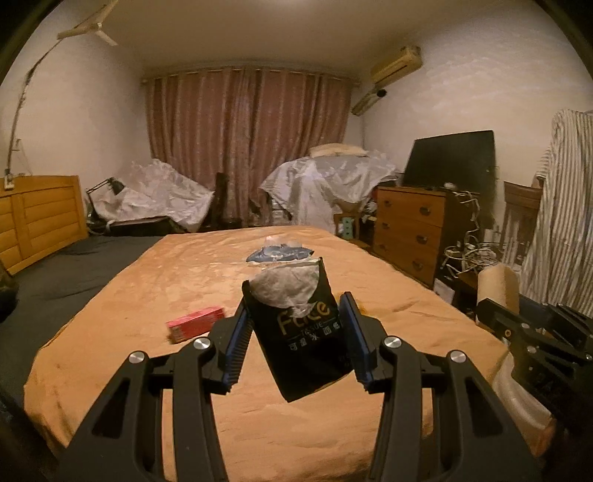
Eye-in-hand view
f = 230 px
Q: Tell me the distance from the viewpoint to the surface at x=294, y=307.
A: It's roughly 10 cm from the lens.
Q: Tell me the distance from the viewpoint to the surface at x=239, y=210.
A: It's roughly 254 cm from the lens.
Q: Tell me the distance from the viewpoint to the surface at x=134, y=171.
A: It's roughly 182 cm from the lens.
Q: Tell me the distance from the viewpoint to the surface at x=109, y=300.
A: It's roughly 51 cm from the lens.
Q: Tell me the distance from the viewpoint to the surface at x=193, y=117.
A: It's roughly 216 cm from the lens.
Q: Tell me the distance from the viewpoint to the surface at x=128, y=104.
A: It's roughly 167 cm from the lens.
